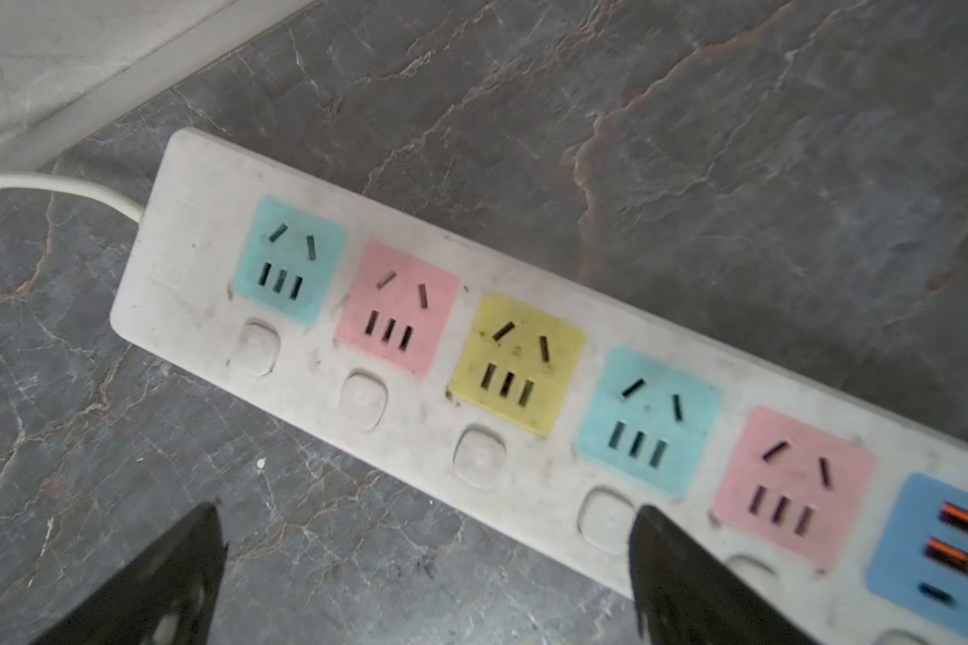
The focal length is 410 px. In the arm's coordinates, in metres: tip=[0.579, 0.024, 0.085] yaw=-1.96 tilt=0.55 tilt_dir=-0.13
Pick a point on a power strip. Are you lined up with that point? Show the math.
Power strip: at (425, 390)
Where the gripper would land: (454, 459)
Offset right in the image ≈ -0.010 m
Offset up in the image ≈ 0.021 m
Image right, in the arm's axes = (cos(yaw), sin(yaw)) = (cos(-1.96), sin(-1.96)) = (-0.379, -0.925)
Image up, in the arm's axes = (-sin(yaw), cos(yaw)) = (0.925, -0.379)
Move = offset right × image right + offset up × image up = -0.010 × (-0.379, -0.925) + 0.021 × (0.925, -0.379) = (0.023, 0.001) m
New position = tip + move = (0.579, 0.024) + (0.023, 0.001) = (0.602, 0.025) m
Length of the move = √(0.023² + 0.001²) = 0.023 m
Lined up (within 0.02 m)? 0.023 ≥ 0.02, so no
